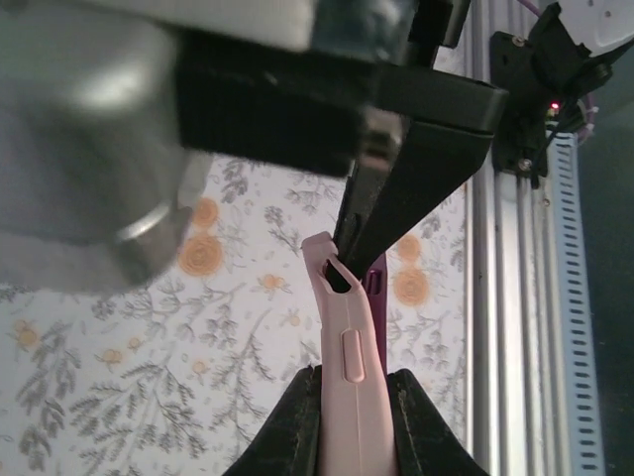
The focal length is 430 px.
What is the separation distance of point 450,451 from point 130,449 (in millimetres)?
345

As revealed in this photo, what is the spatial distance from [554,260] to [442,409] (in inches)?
8.38

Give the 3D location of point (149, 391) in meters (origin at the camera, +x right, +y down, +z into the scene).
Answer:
(-0.133, 0.122, 0.349)

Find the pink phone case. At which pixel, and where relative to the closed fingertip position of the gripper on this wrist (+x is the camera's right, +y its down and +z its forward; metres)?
(351, 342), offset (-0.001, -0.012, -0.006)

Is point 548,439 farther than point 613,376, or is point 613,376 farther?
point 613,376

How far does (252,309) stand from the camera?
1.262 feet

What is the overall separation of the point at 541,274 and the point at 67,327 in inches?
18.02

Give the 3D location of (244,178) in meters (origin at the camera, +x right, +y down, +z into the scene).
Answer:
(-0.069, -0.057, 0.418)

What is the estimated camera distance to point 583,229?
0.49 meters

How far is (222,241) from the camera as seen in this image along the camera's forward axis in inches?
15.58

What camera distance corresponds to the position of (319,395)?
7.8 centimetres

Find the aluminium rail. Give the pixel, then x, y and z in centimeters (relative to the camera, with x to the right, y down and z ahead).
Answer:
[517,327], at (20.9, 9.3, 43.3)

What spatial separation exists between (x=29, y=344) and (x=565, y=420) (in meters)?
0.49

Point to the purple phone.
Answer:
[377,297]

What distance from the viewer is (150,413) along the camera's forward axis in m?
0.34

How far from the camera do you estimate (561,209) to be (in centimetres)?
48.7

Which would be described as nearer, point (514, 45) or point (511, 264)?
point (511, 264)

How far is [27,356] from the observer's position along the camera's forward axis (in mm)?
339

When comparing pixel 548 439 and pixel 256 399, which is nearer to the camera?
pixel 256 399

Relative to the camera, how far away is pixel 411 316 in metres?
0.41
